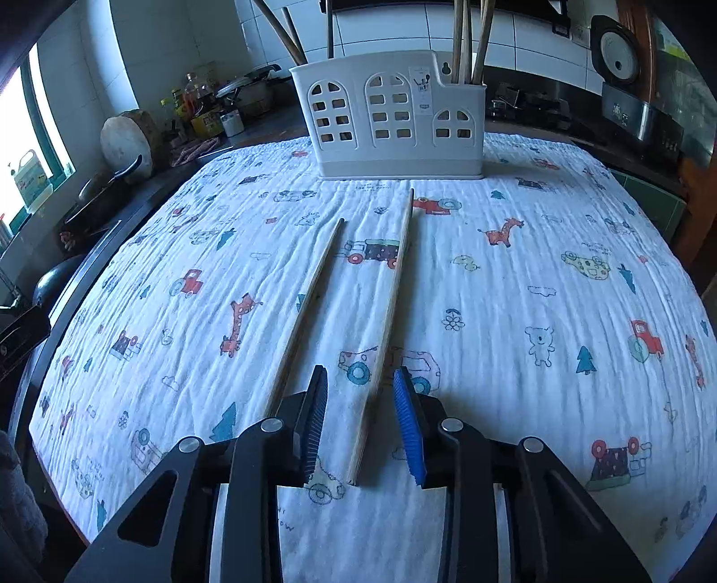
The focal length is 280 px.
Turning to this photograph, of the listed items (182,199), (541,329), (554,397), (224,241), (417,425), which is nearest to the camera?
(417,425)

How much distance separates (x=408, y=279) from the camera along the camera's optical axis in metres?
0.181

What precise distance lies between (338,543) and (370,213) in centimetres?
23.9

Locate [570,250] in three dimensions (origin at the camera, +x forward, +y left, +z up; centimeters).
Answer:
(17.5, -17.6, 4.6)

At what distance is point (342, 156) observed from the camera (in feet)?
0.906

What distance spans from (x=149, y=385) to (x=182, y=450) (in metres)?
0.147

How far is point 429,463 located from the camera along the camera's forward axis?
65mm

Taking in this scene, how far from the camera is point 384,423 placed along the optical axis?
0.126 metres

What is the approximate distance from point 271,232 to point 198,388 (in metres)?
0.154

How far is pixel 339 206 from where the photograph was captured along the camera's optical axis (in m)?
0.259

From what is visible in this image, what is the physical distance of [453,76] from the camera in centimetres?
17.8

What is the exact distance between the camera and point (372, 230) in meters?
0.219

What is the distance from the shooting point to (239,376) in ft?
0.513

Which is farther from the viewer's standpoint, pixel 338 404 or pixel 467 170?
pixel 467 170

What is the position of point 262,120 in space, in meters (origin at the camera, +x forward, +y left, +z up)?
(0.774, 0.334, 0.653)

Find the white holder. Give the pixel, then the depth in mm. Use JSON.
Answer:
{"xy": [395, 117], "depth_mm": 225}

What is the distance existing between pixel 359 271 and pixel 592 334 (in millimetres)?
167

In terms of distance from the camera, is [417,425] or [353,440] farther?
[353,440]
